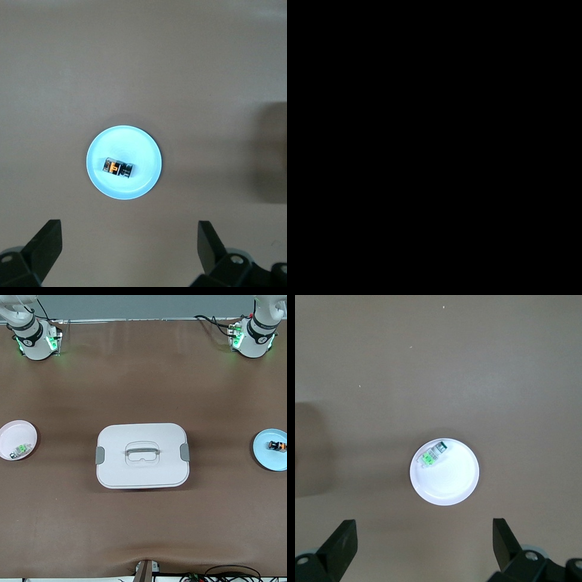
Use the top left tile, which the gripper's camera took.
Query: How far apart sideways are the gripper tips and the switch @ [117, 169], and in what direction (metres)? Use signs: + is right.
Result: -0.054
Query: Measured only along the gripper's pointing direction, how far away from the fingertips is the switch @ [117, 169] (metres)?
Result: 0.386
